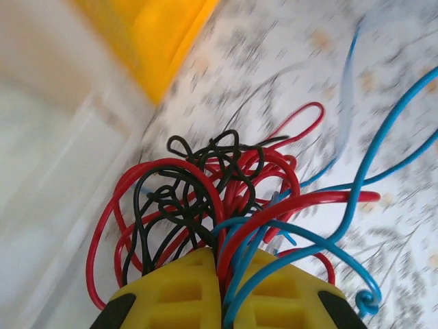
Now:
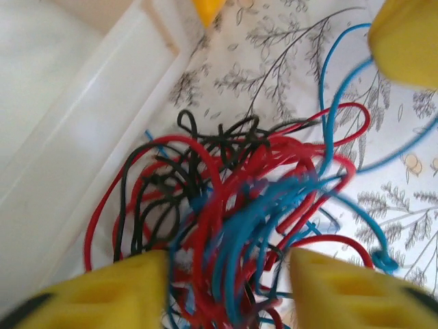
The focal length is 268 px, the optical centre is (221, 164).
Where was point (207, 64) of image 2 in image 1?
[165, 129]
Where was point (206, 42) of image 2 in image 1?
[164, 108]
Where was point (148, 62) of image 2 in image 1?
[110, 131]
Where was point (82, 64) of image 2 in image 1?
[47, 140]
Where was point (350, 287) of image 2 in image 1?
on the gripper
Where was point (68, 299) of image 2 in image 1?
on the gripper
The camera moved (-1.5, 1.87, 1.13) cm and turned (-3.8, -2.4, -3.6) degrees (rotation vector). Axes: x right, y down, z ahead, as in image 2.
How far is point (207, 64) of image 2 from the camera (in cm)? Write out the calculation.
Match in image 1: (165, 129)
Lens distortion: small
With the camera's turn undone = (165, 129) rotated by (3.8, 2.4, 3.6) degrees = (179, 108)
Shift in y = 108 - 64 = 44 px
Pixels from centre = 108 - 164 = -56 px
Depth = (focal length * move down - pixels from centre * move ahead) / shift = (268 * 1.87 - (-56) * 1.13) / 44 = (501.16 - (-63.28)) / 44 = 564.44 / 44 = 12.8 cm
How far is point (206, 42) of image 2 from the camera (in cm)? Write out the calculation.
Match in image 1: (164, 108)
Lens distortion: small
With the camera's turn undone = (164, 108) rotated by (3.8, 2.4, 3.6) degrees = (179, 87)
Shift in y = 87 - 42 = 45 px
Pixels from centre = 87 - 164 = -77 px
Depth = (focal length * move down - pixels from centre * move ahead) / shift = (268 * 1.87 - (-77) * 1.13) / 45 = (501.16 - (-87.01)) / 45 = 588.17 / 45 = 13.1 cm
